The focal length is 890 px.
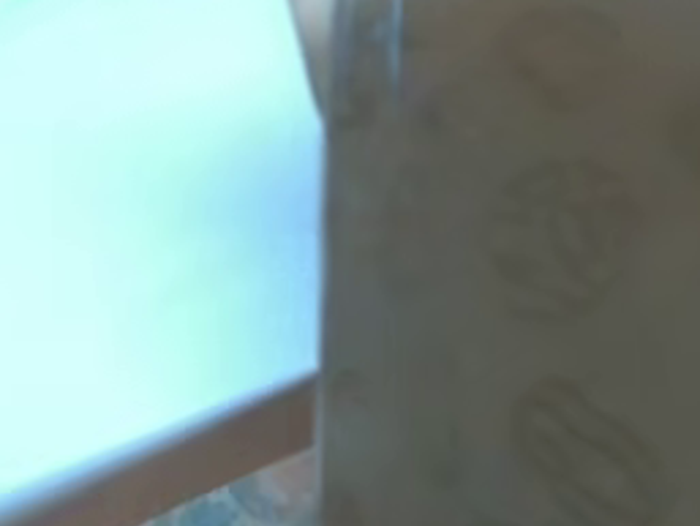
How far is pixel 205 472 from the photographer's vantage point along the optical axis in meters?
0.666

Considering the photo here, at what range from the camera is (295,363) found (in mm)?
675

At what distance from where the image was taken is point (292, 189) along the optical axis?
1.770 feet

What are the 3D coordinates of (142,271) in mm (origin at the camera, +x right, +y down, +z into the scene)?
(-125, 5, 563)

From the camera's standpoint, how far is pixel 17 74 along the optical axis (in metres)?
0.456

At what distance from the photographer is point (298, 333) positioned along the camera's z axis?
0.649 m

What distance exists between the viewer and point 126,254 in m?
0.552

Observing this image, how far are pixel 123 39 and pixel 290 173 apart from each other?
12.3 centimetres

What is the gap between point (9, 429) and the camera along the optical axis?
0.664 meters

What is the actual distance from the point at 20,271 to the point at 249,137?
16.3 centimetres

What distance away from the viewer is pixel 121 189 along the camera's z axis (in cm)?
51.7

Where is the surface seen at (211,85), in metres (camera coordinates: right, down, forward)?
(-0.071, -0.092, 0.477)

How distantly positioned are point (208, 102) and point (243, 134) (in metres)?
0.028

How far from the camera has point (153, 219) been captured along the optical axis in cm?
53.6

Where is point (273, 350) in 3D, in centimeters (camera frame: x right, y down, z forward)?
(-5.3, 6.3, 65.2)
